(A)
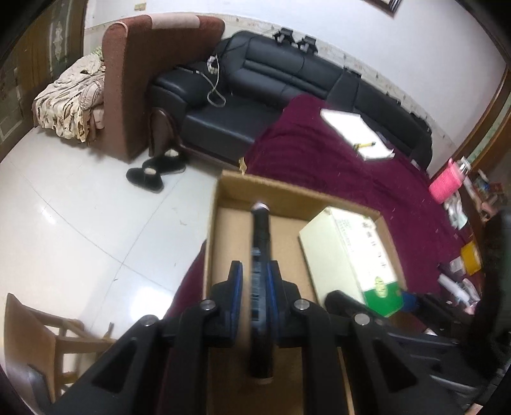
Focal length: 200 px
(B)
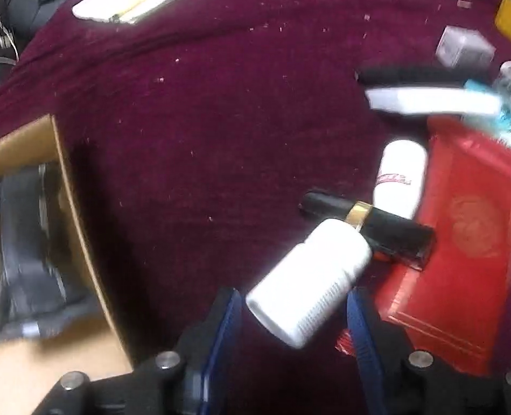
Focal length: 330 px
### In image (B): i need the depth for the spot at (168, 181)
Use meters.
Close to 0.209 metres.

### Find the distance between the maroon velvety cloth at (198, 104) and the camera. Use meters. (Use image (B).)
Its depth is about 0.247 metres.

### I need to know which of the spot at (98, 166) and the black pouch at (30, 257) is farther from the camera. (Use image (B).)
the spot at (98, 166)

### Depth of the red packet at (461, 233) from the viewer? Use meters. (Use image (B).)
That's 0.147 metres.

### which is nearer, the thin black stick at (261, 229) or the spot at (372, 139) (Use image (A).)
I'd say the thin black stick at (261, 229).

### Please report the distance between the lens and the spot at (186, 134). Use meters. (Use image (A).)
Close to 0.981 metres.

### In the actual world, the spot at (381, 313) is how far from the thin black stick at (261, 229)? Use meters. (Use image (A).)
Roughly 0.117 metres.

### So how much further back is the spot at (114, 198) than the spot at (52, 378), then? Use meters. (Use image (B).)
The gap is 0.067 metres.

